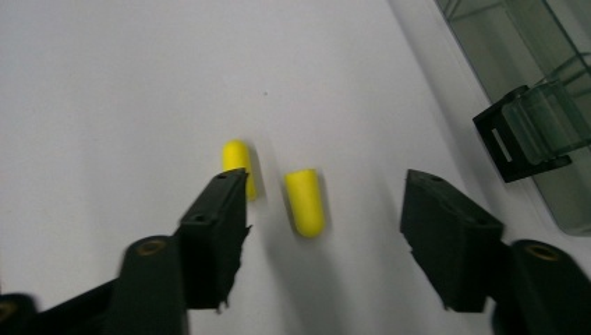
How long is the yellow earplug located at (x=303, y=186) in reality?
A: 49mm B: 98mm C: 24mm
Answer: C: 24mm
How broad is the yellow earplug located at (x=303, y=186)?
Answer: 11mm
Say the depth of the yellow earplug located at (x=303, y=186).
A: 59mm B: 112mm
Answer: B: 112mm
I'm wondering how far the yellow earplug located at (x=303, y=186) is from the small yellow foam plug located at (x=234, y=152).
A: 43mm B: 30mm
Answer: B: 30mm
